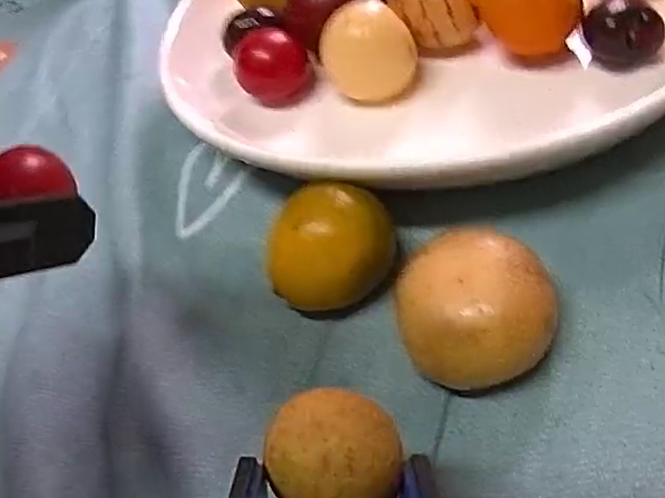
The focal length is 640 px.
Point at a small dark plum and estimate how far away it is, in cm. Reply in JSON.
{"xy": [625, 33], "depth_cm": 20.3}
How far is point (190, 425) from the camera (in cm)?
20.1
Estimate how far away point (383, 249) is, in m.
0.190
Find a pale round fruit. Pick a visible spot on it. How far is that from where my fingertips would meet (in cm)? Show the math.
Where the fingertips would meet: pixel (342, 490), depth ≈ 12.9 cm
Pale round fruit: pixel (475, 300), depth ≈ 16.3 cm
Ahead = object depth - fingertip depth = 16.3 - 12.9 = 3.4 cm
Right of the fingertips ≈ 3.5 cm
Down from the fingertips ≈ -4.0 cm
Distance = √(ahead² + right² + down²) = √(3.4² + 3.5² + (-4.0)²) = 6.3 cm
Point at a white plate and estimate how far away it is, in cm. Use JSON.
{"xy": [480, 117], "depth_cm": 22.5}
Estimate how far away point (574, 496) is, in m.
0.157
